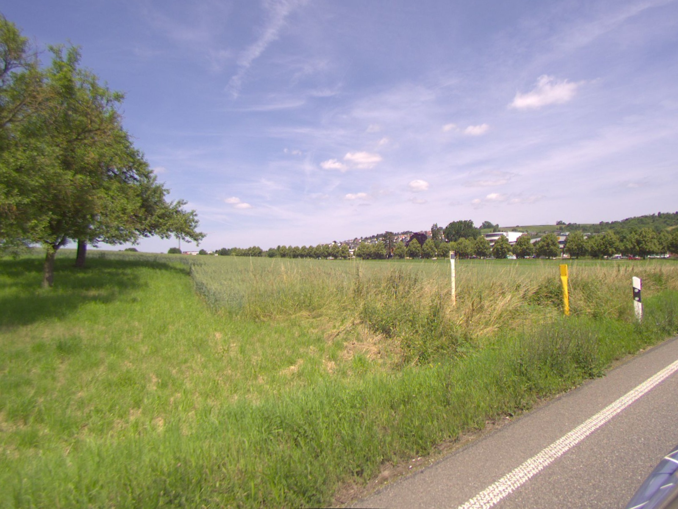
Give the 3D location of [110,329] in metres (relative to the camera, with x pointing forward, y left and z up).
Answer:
(7.98, 4.31, -1.37)

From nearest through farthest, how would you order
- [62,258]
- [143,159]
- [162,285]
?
1. [162,285]
2. [143,159]
3. [62,258]

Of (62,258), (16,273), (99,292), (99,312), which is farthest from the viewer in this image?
(62,258)

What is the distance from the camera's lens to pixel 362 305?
862 centimetres

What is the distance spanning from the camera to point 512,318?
7.34m

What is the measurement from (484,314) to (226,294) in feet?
20.9

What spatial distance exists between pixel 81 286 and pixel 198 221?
9.28 m

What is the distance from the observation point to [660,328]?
7.46 meters

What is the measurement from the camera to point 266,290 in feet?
31.5

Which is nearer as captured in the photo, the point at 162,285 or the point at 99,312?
the point at 99,312

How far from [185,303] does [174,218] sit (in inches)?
425

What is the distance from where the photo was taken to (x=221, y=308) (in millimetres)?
10105

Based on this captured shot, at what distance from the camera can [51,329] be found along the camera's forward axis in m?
8.17

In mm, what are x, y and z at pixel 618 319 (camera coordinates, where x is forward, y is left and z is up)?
(7791, -5181, -1161)

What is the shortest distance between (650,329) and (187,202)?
21.8 meters

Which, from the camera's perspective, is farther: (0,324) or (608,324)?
(0,324)

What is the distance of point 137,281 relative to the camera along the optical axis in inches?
607

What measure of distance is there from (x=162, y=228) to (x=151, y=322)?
527 inches

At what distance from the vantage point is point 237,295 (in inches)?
382

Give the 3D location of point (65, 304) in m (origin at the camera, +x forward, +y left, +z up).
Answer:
(10.32, 6.68, -1.18)

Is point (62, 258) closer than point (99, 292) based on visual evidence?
No

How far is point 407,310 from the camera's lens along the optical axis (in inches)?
319

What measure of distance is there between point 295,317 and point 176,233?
15.0 metres
